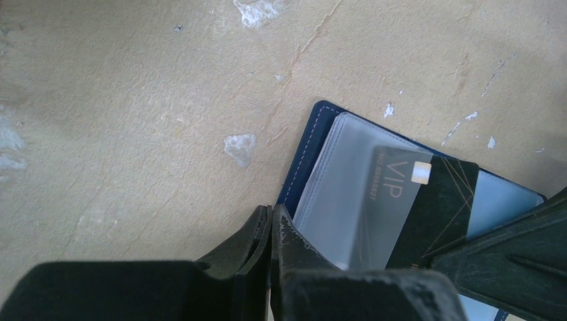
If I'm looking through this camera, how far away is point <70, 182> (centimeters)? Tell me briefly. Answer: About 13.6 cm.
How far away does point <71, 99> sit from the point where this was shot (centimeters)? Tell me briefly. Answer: It's about 13.4 cm away.
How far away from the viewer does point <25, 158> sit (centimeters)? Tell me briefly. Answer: About 13.2 cm.
